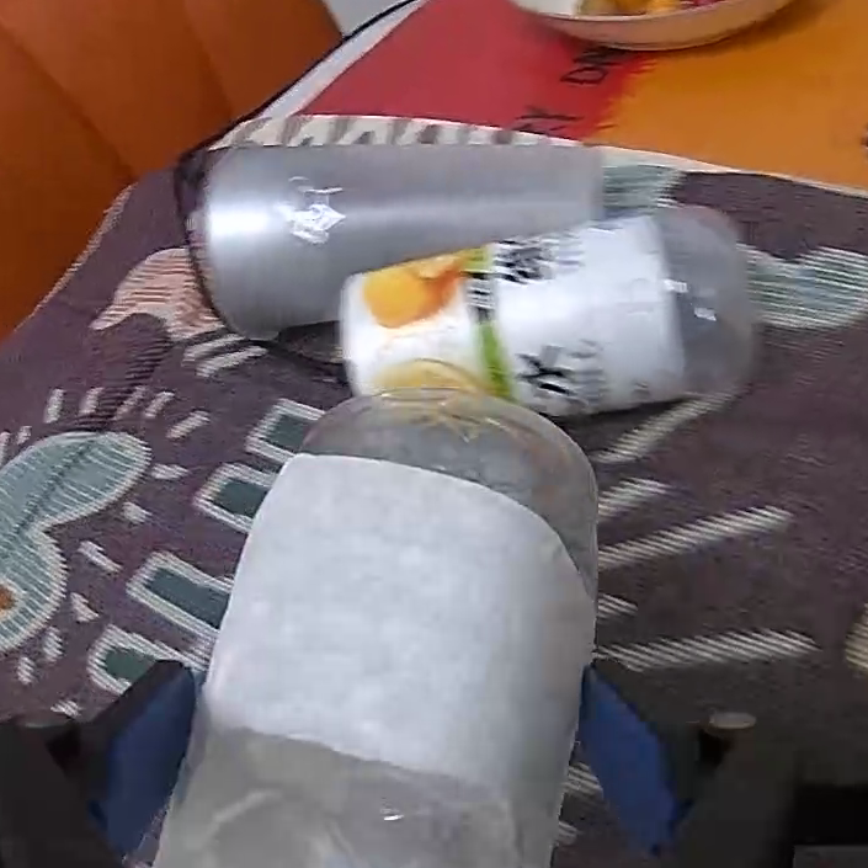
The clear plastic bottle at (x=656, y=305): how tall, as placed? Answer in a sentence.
It stands 0.059 m high.
